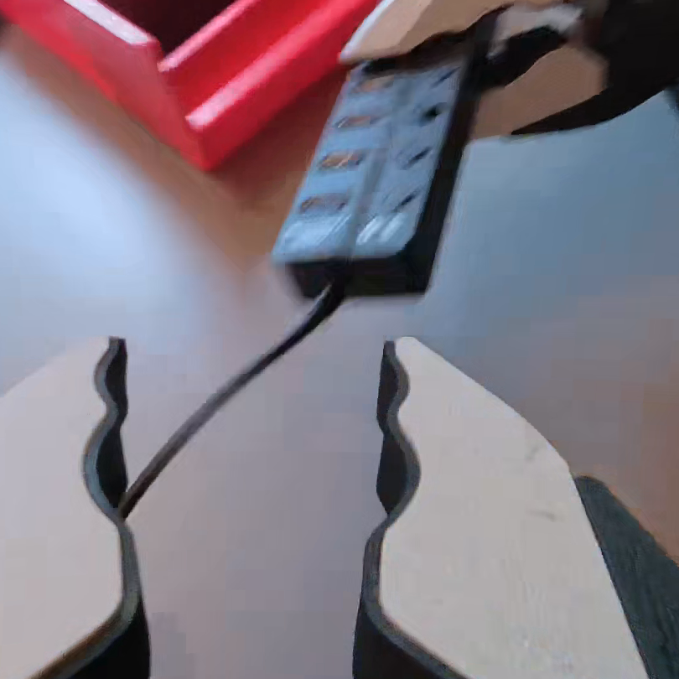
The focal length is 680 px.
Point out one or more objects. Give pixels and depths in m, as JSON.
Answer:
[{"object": "black multi-port USB hub", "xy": [379, 171], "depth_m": 0.224}, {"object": "grey table", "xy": [583, 413], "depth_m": 0.349}]

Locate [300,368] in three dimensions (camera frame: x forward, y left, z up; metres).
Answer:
(0.361, 0.024, -0.017)

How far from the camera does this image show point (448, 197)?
224mm

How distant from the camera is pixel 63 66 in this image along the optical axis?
462mm

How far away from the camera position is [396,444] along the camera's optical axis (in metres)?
0.100

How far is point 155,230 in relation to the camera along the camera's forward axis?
1.318 ft

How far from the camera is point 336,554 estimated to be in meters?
0.319

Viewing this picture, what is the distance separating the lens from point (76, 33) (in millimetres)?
383

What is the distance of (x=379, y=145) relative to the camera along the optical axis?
233 mm

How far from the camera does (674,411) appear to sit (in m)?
0.349
